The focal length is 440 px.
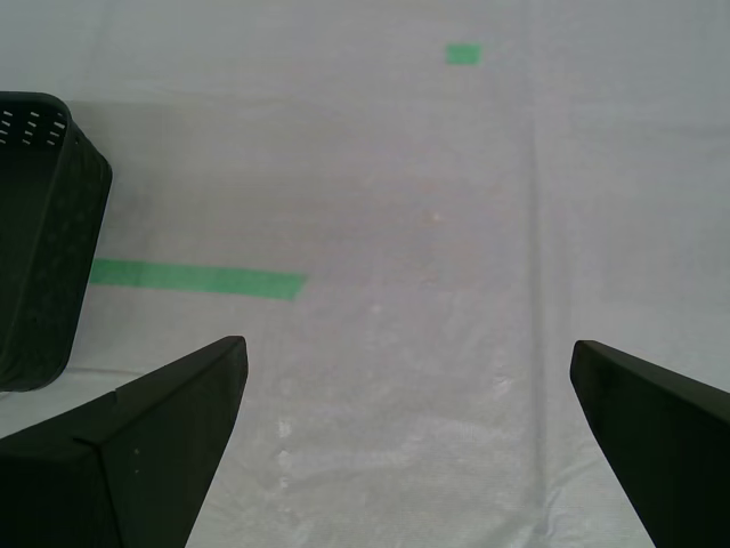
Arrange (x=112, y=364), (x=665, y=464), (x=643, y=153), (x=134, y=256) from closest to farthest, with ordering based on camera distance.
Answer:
(x=665, y=464)
(x=112, y=364)
(x=134, y=256)
(x=643, y=153)

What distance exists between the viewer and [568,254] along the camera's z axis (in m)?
0.316

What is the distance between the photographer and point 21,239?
1.036 feet

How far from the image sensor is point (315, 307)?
0.306m

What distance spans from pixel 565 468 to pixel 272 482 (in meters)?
0.184

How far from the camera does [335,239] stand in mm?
321

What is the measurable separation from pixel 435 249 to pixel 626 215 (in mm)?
146

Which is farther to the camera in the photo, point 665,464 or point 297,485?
point 297,485

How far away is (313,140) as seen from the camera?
344 millimetres

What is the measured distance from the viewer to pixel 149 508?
68mm

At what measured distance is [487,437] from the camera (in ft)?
0.923

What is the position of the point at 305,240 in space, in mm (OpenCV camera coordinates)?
(-49, -26, 320)

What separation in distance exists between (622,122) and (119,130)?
1.313 feet

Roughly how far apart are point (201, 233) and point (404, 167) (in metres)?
0.159

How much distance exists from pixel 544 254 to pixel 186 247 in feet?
0.848

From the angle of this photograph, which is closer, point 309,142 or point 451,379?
point 451,379

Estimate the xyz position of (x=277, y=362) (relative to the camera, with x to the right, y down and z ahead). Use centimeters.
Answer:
(-6.3, 5.7, 29.5)

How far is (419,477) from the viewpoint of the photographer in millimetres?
274

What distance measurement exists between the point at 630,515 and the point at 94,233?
404mm

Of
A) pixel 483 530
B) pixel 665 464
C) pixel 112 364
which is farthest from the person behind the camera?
pixel 112 364

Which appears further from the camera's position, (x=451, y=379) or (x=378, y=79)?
(x=378, y=79)

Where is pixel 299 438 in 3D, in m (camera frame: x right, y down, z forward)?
(-0.047, 0.104, 0.281)

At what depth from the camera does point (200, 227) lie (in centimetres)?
32.4
